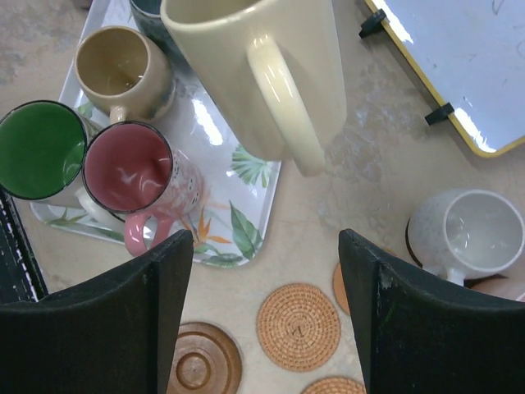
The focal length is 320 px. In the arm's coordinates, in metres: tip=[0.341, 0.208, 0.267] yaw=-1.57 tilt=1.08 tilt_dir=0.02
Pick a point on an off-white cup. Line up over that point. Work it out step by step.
Off-white cup: at (265, 57)
Where the gripper would land: (275, 251)
Error right in the image ≈ 0.001 m
Error up in the image ≈ 0.068 m
Image right, in the arm's axes = (cos(yaw), sin(yaw)) = (cos(-1.57), sin(-1.57)) = (0.001, -1.000)
Image up, in the arm's axes = (-sin(yaw), cos(yaw)) = (1.000, 0.001)
Move = error right * image right + error up * image up = 0.001 * (0.001, -1.000) + 0.068 * (1.000, 0.001) = (0.068, -0.001) m
Target = tip + move = (0.341, 0.208) + (0.068, -0.001) = (0.409, 0.207) m
Length of the move = sqrt(0.068^2 + (-0.001)^2) = 0.068 m
Lined up to begin with (within 0.02 m)? 0.068 >= 0.02, so no
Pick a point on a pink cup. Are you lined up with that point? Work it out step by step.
Pink cup: at (139, 178)
Where the gripper would land: (275, 251)
Error right in the image ≈ -0.140 m
Error up in the image ≈ 0.073 m
Image right, in the arm's axes = (cos(yaw), sin(yaw)) = (cos(-1.57), sin(-1.57)) = (0.001, -1.000)
Image up, in the arm's axes = (-sin(yaw), cos(yaw)) = (1.000, 0.001)
Move = error right * image right + error up * image up = -0.140 * (0.001, -1.000) + 0.073 * (1.000, 0.001) = (0.073, 0.140) m
Target = tip + move = (0.341, 0.208) + (0.073, 0.140) = (0.414, 0.348) m
Length of the move = sqrt(0.073^2 + 0.140^2) = 0.158 m
Lined up (within 0.02 m)? 0.158 >= 0.02, so no
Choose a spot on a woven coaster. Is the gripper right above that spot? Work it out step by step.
Woven coaster: at (298, 320)
Where the gripper would land: (275, 251)
Error right in the image ≈ 0.027 m
Error up in the image ≈ -0.081 m
Image right, in the arm's axes = (cos(yaw), sin(yaw)) = (cos(-1.57), sin(-1.57)) = (0.001, -1.000)
Image up, in the arm's axes = (-sin(yaw), cos(yaw)) = (1.000, 0.001)
Move = error right * image right + error up * image up = 0.027 * (0.001, -1.000) + (-0.081) * (1.000, 0.001) = (-0.081, -0.027) m
Target = tip + move = (0.341, 0.208) + (-0.081, -0.027) = (0.260, 0.181) m
Length of the move = sqrt((-0.081)^2 + (-0.027)^2) = 0.085 m
Lined up (within 0.02 m)? 0.085 >= 0.02, so no
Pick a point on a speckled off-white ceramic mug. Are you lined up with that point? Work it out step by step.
Speckled off-white ceramic mug: at (465, 233)
Where the gripper would land: (275, 251)
Error right in the image ≈ 0.227 m
Error up in the image ≈ 0.019 m
Image right, in the arm's axes = (cos(yaw), sin(yaw)) = (cos(-1.57), sin(-1.57)) = (0.001, -1.000)
Image up, in the arm's axes = (-sin(yaw), cos(yaw)) = (1.000, 0.001)
Move = error right * image right + error up * image up = 0.227 * (0.001, -1.000) + 0.019 * (1.000, 0.001) = (0.019, -0.227) m
Target = tip + move = (0.341, 0.208) + (0.019, -0.227) = (0.360, -0.019) m
Length of the move = sqrt(0.019^2 + (-0.227)^2) = 0.228 m
Lined up (within 0.02 m)? 0.228 >= 0.02, so no
